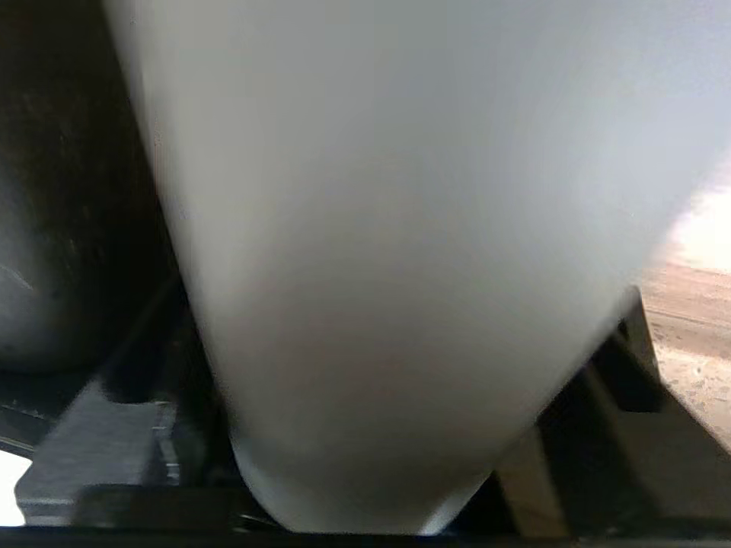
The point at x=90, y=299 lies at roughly 11.6 cm from the camera.
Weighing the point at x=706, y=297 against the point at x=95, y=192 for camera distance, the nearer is the point at x=95, y=192.
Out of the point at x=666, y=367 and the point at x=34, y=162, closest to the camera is the point at x=34, y=162.
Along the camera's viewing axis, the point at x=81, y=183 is 9.8 cm out.
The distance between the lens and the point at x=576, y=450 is 7.8 cm.
